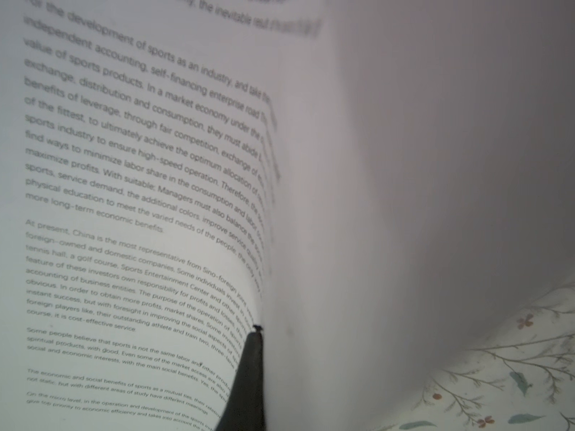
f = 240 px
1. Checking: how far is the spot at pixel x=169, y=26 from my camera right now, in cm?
It's roughly 8.1 centimeters from the lens.
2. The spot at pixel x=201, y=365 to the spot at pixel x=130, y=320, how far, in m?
Estimated: 0.049 meters.
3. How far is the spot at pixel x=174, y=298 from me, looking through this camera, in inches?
4.9 inches.
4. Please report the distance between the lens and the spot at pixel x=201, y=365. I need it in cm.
It's 14.2 centimeters away.
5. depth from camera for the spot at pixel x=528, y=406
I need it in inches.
That's 8.8 inches.
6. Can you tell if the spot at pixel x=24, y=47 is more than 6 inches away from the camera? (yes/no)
no
